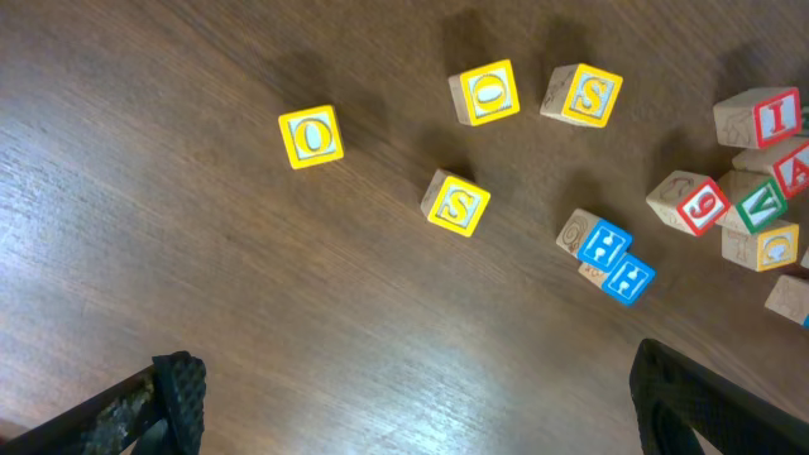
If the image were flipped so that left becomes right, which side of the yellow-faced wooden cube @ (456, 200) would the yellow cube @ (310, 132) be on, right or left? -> right
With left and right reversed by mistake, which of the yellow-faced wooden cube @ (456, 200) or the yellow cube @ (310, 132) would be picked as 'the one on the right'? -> the yellow cube
